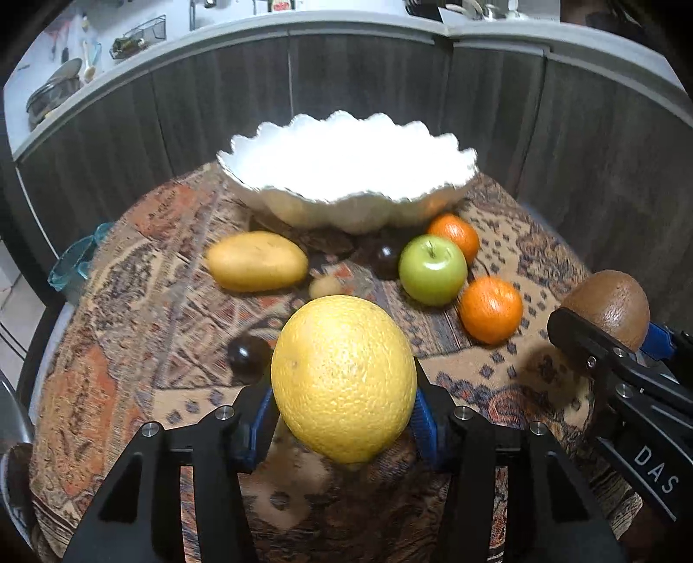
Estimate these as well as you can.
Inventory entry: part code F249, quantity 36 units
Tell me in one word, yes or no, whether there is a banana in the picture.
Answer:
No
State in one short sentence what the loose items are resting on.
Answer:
They rest on a table covered with a patterned cloth.
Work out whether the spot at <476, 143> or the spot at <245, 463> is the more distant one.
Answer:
spot at <476, 143>
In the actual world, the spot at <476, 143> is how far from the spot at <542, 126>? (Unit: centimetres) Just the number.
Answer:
22.8
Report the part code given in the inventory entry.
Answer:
Part code F249
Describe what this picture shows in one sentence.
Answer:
A black gripper holds a yellow citrus fruit over a table with a patterned cloth, where other fruits lie in front of a white scalloped bowl, while a second gripper at the right holds a brown, egg-shaped item.
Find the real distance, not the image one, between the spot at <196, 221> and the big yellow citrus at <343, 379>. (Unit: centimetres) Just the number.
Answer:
27.1
